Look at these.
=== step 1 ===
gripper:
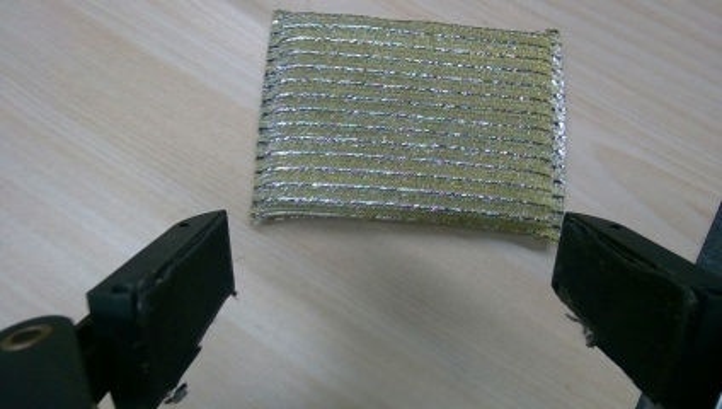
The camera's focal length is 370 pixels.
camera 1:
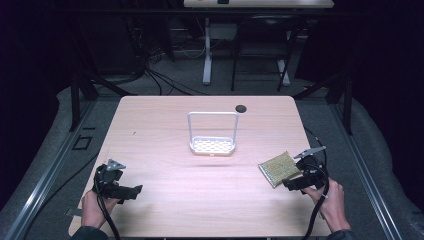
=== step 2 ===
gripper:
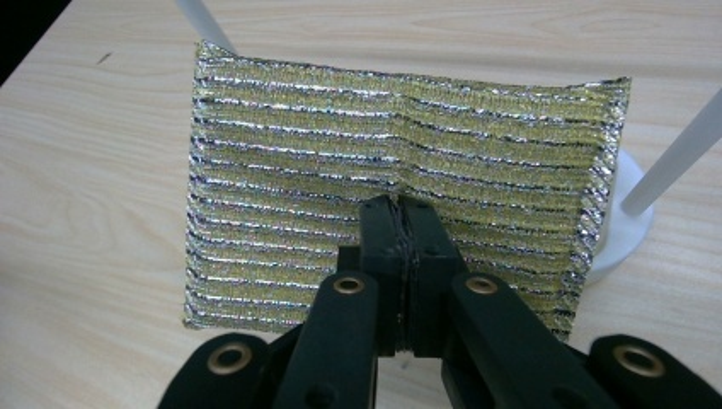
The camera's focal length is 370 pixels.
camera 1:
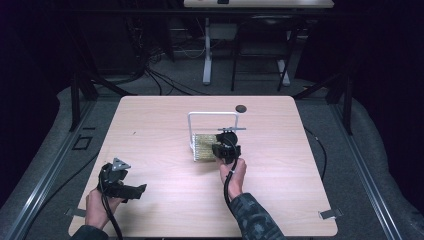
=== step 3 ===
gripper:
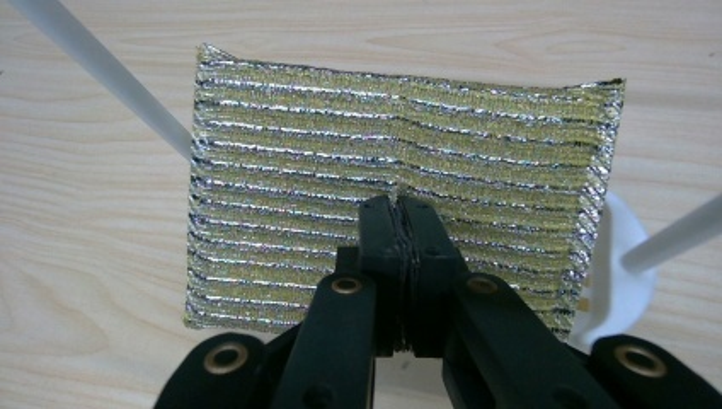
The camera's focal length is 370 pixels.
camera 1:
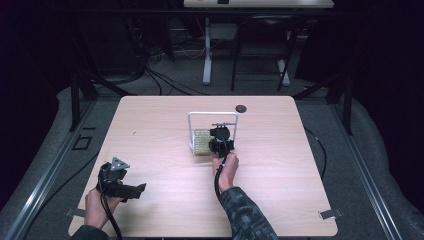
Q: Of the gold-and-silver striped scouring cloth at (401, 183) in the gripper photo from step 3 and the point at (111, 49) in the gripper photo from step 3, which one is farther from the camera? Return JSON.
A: {"result": "point at (111, 49) in the gripper photo from step 3"}
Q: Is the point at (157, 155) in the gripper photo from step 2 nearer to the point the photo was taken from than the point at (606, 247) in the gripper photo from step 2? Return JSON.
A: {"result": false}
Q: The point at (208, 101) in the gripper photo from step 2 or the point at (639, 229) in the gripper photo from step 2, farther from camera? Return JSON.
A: {"result": "point at (639, 229) in the gripper photo from step 2"}
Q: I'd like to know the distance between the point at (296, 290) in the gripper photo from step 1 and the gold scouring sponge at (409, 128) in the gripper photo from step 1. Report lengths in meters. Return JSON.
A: {"result_m": 0.081}
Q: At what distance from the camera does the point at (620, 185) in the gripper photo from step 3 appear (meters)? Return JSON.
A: {"result_m": 0.158}
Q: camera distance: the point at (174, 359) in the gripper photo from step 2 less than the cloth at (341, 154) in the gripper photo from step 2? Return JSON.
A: {"result": false}
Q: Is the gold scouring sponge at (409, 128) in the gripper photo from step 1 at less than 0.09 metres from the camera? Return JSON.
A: {"result": false}
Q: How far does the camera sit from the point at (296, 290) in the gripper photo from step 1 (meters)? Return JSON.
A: {"result_m": 0.154}
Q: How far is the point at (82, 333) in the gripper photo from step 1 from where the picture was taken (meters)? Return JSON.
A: {"result_m": 0.061}
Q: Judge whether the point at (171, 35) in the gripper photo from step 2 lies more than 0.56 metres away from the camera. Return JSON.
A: {"result": false}
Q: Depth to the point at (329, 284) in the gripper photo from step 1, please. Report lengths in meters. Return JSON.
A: {"result_m": 0.154}
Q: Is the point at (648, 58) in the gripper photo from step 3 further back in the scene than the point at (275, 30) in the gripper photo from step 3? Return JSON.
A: {"result": false}
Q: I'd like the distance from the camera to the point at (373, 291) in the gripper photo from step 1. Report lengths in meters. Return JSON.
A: {"result_m": 0.154}
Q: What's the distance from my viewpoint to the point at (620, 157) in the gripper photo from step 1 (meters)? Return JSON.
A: {"result_m": 0.167}
